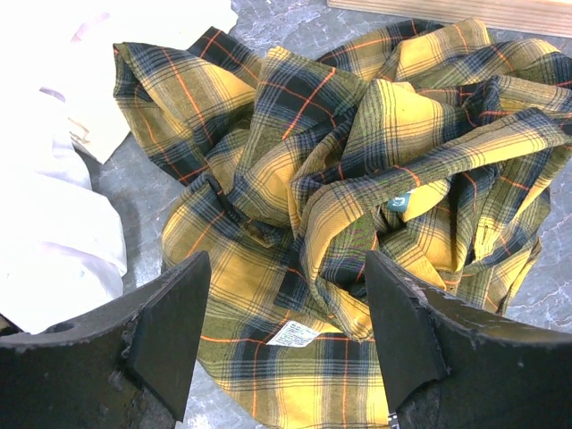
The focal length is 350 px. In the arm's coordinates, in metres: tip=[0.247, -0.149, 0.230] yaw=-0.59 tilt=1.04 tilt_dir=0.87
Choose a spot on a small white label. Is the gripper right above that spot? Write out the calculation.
Small white label: at (295, 334)
Where the gripper would land: (254, 263)
Error right in the image: about 0.036 m
Error up in the image: about -0.064 m
Image right, in the arm's axes = (cos(yaw), sin(yaw)) = (cos(-0.59), sin(-0.59)) = (0.831, -0.556)
Image up, in the arm's axes = (-sin(yaw), cos(yaw)) = (0.556, 0.831)
Move = error right * image right + error up * image up = 0.036 * (0.831, -0.556) + (-0.064) * (0.556, 0.831) = (-0.006, -0.073) m
Target = tip + move = (0.247, -0.149) + (-0.006, -0.073) = (0.241, -0.222) m
Distance to move = sqrt((-0.006)^2 + (-0.073)^2) = 0.073 m
Lined up (within 0.02 m)? 0.073 >= 0.02, so no
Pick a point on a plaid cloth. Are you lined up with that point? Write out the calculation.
Plaid cloth: at (290, 147)
Where the gripper would land: (254, 263)
Error right in the image: about 0.019 m
Error up in the image: about 0.081 m
Image right, in the arm's axes = (cos(yaw), sin(yaw)) = (cos(-0.59), sin(-0.59)) = (0.831, -0.556)
Image up, in the arm's axes = (-sin(yaw), cos(yaw)) = (0.556, 0.831)
Move = error right * image right + error up * image up = 0.019 * (0.831, -0.556) + 0.081 * (0.556, 0.831) = (0.061, 0.057) m
Target = tip + move = (0.247, -0.149) + (0.061, 0.057) = (0.308, -0.092) m
Distance to move = sqrt(0.061^2 + 0.057^2) = 0.083 m
Lined up (within 0.02 m)? 0.083 >= 0.02, so no
